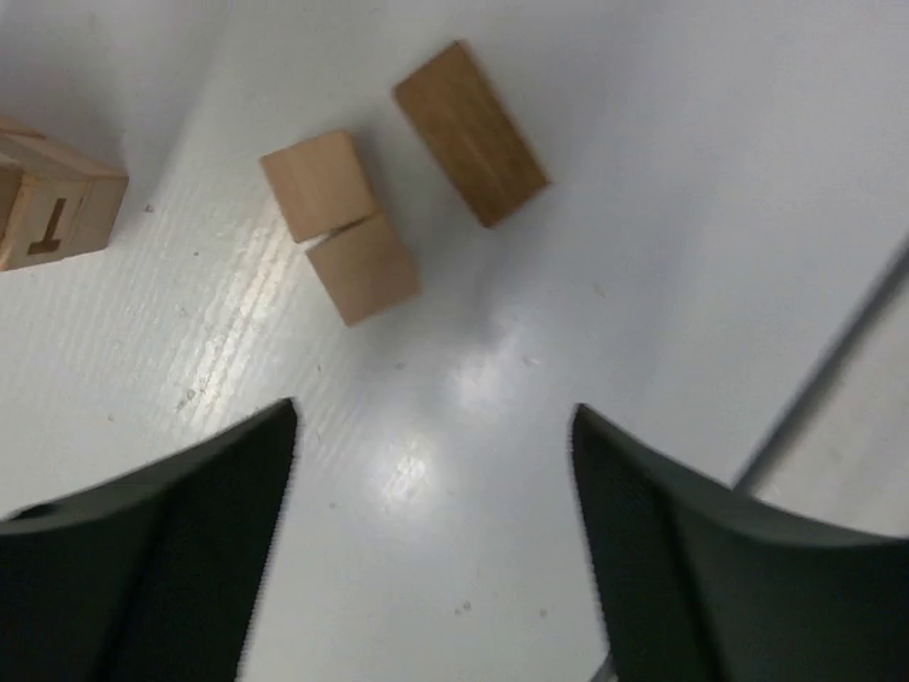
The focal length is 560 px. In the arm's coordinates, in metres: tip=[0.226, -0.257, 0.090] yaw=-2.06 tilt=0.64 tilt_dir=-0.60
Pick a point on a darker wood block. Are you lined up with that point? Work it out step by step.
Darker wood block: pixel (469, 132)
Spot straight below the gripper: (424, 338)
Gap right in the image ≈ 0.017 m
Gap up in the image ≈ 0.078 m
Image right, in the arm's axes = (cos(yaw), sin(yaw)) = (cos(-2.06), sin(-2.06)) = (-0.470, -0.883)
Image up, in the arm's axes = (-sin(yaw), cos(yaw)) = (0.883, -0.470)
Move = gap right · image right + gap up · image up = 0.017 · (-0.470, -0.883) + 0.078 · (0.883, -0.470) = (0.061, -0.052) m
Goal = tip + move = (0.226, -0.257) + (0.061, -0.052) = (0.287, -0.309) m
Distance to move = √(0.061² + (-0.052)²) = 0.080 m
Lined up (within 0.02 m)? 0.080 ≥ 0.02, so no
